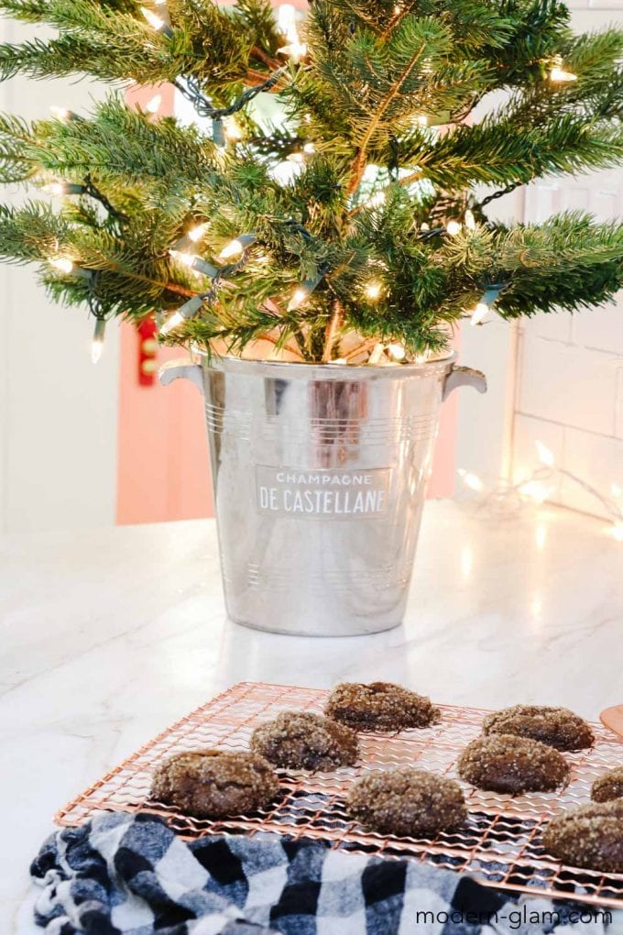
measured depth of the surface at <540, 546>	6.0 feet
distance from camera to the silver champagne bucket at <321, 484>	4.8 feet
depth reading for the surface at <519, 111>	4.8 feet
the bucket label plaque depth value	4.8 feet
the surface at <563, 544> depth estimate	6.0 feet
